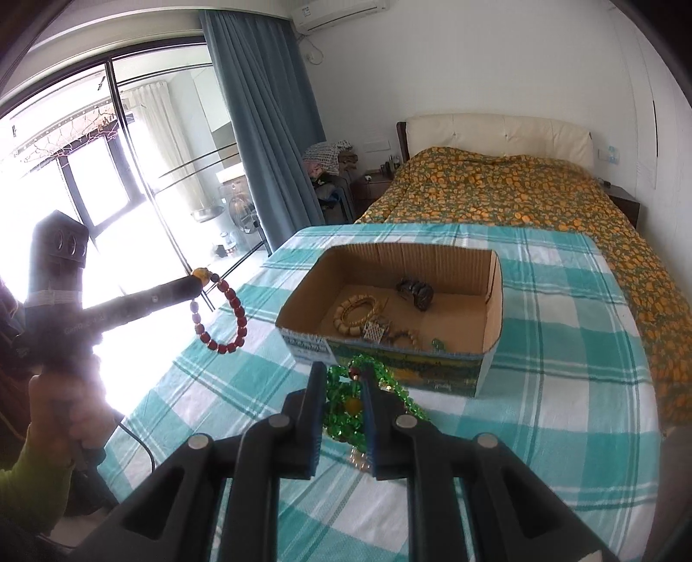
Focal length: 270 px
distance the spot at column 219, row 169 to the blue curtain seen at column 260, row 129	130 cm
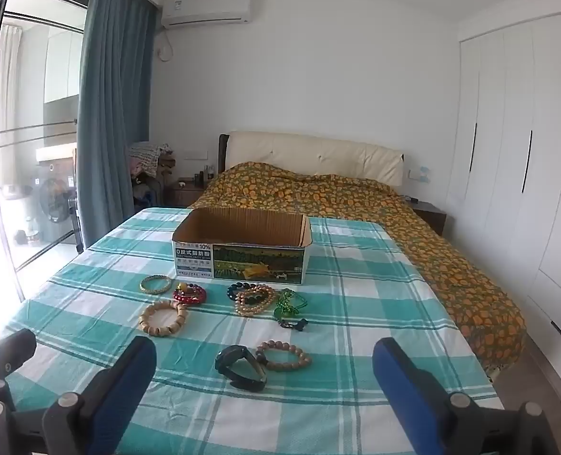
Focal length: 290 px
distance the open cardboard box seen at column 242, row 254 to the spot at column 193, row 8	276 cm
